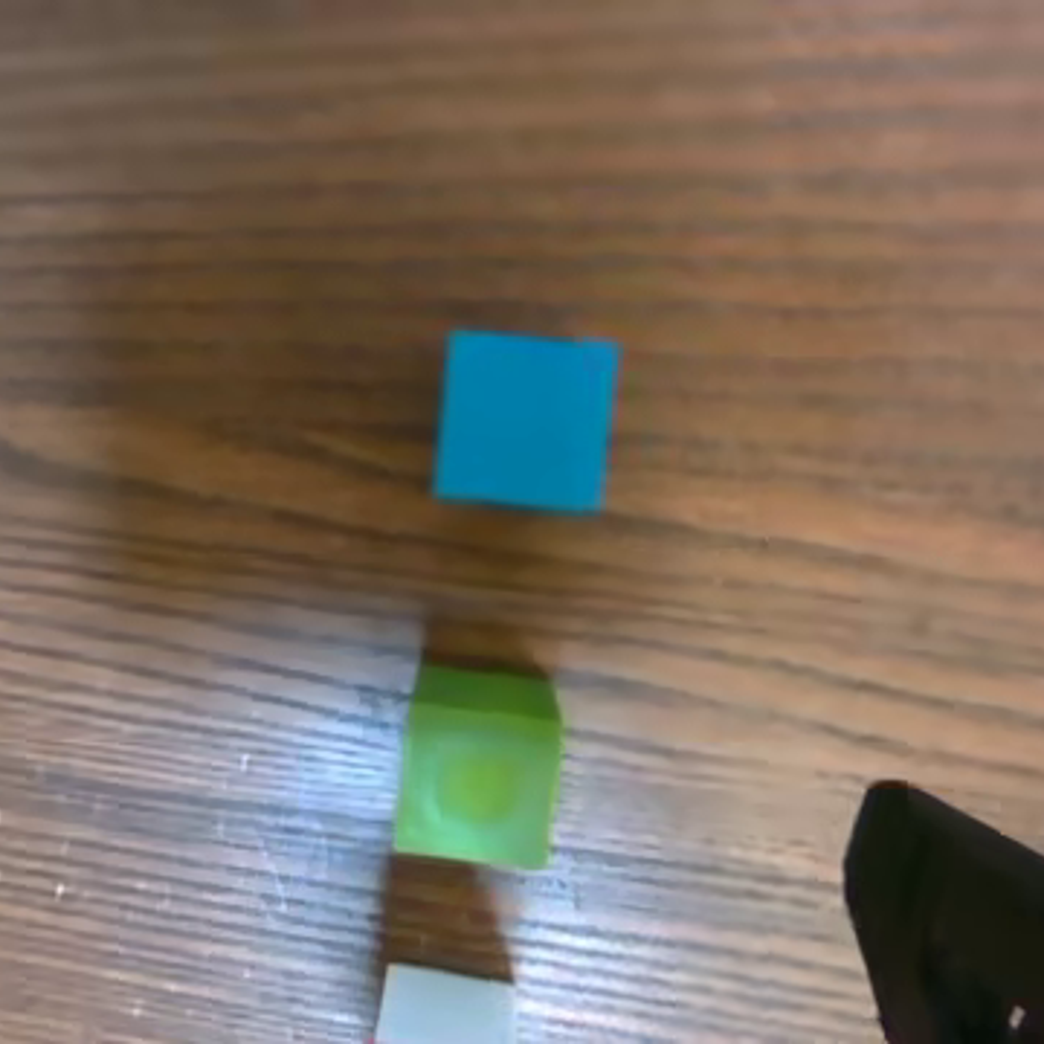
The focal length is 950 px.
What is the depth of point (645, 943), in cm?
18.7
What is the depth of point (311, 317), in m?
0.182
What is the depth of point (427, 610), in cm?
18.5
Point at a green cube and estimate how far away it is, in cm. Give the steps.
Location: (485, 738)
Endpoints: (469, 859), (492, 675)
Size in pixels = sqrt((492 - 469)^2 + (859 - 675)^2) = 185 px
Physical size ≈ 3.3 cm
Distance from the camera = focal length * physical size / size in pixels = 950 * 3.3 / 185 = 16.9 cm
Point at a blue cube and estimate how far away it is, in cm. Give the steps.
Location: (529, 387)
Endpoints: (517, 507), (534, 337)
Size in pixels = sqrt((534 - 517)^2 + (507 - 337)^2) = 171 px
Physical size ≈ 2.7 cm
Distance from the camera = focal length * physical size / size in pixels = 950 * 2.7 / 171 = 15.0 cm
